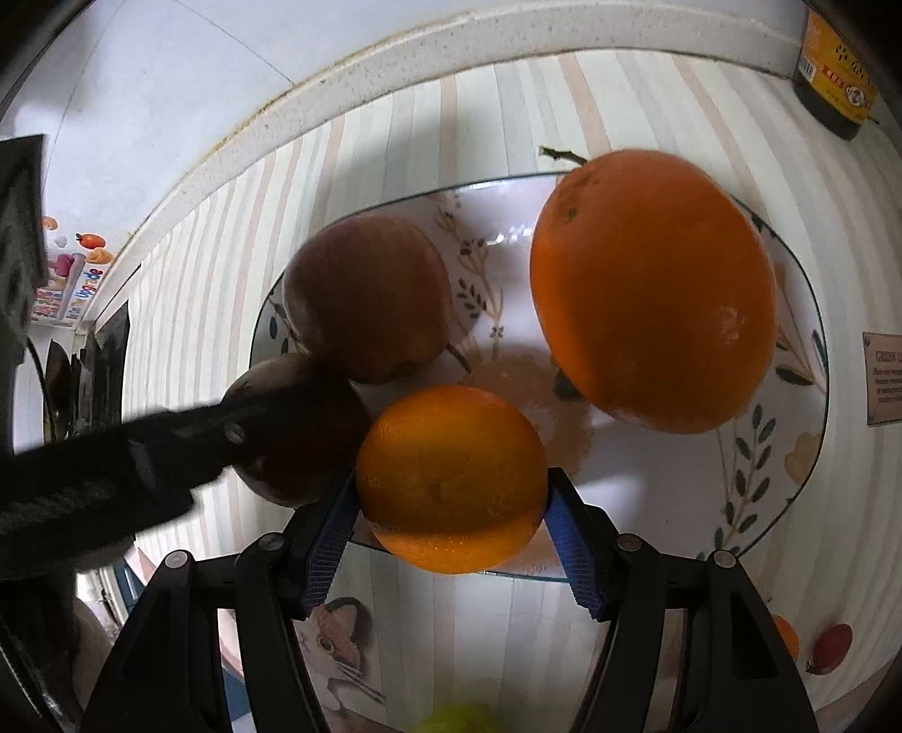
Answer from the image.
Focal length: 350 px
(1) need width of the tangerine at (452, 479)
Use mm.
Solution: Something like 57 millimetres.
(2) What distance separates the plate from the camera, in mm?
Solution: Somewhere near 106 millimetres.
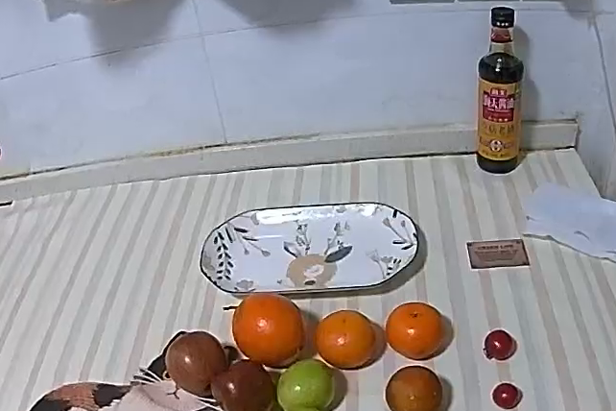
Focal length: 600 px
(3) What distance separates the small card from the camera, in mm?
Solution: Somewhere near 749 millimetres.
